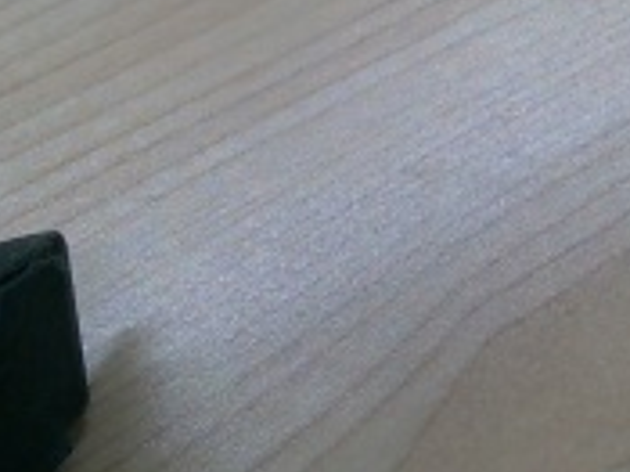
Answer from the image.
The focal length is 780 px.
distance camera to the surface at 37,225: 0.11 meters
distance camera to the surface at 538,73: 0.12 meters
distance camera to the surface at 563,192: 0.11 meters
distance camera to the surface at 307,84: 0.12 meters
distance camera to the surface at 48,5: 0.13 meters
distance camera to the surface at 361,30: 0.12 meters
